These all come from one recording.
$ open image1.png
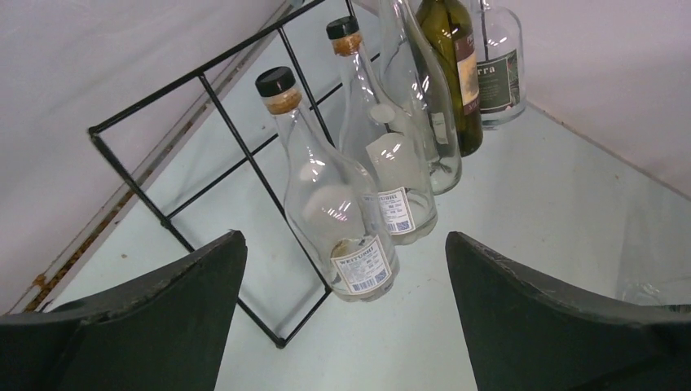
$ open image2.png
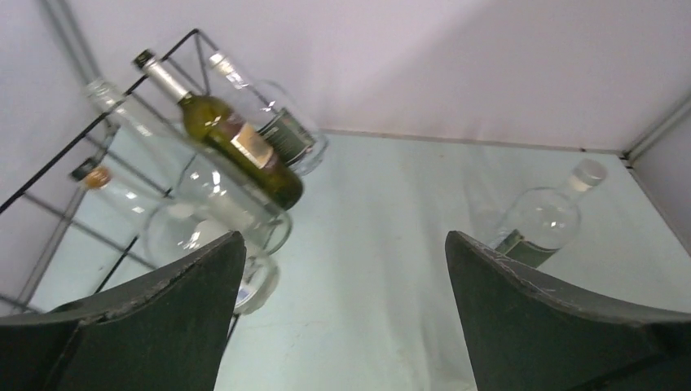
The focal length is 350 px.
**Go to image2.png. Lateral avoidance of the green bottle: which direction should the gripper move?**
right

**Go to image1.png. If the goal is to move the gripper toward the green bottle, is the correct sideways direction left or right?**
right

